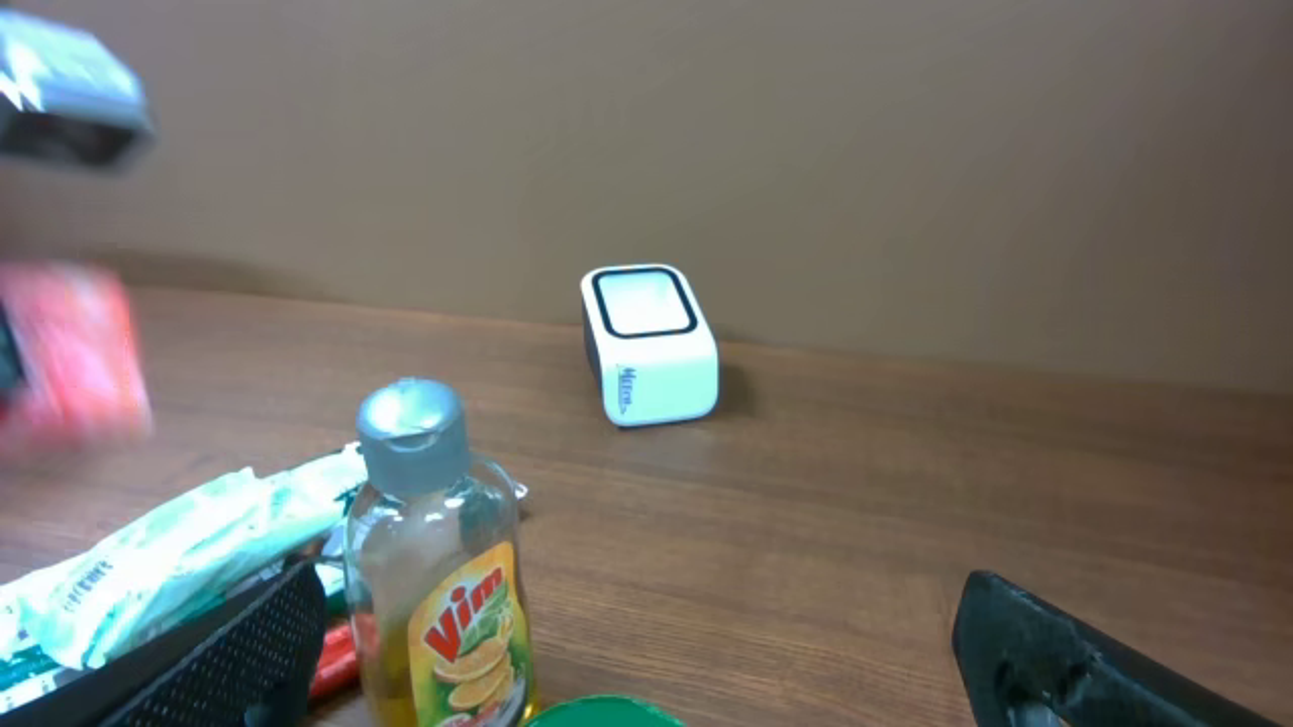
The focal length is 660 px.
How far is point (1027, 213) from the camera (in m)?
0.527
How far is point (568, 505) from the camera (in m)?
0.412
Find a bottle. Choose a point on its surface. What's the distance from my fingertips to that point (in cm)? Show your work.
Where the fingertips would meet: pixel (638, 602), depth ≈ 9.5 cm
Bottle: pixel (433, 558), depth ≈ 19.9 cm
Ahead = object depth - fingertip depth = 19.9 - 9.5 = 10.4 cm
Right of the fingertips ≈ -6.3 cm
Down from the fingertips ≈ 2.5 cm
Straight-line distance = √(ahead² + right² + down²) = √(10.4² + (-6.3)² + 2.5²) = 12.4 cm
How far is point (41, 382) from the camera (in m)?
0.199
